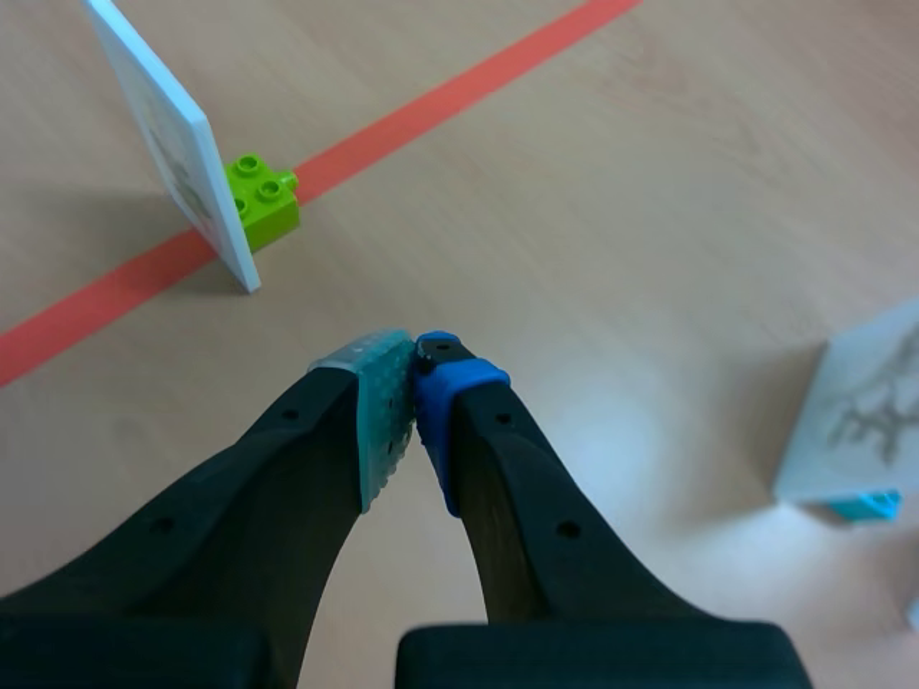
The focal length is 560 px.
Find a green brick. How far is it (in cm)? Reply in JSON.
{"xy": [263, 193], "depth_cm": 23.4}
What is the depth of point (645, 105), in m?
0.313
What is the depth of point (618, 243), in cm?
27.5
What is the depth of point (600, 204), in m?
0.282
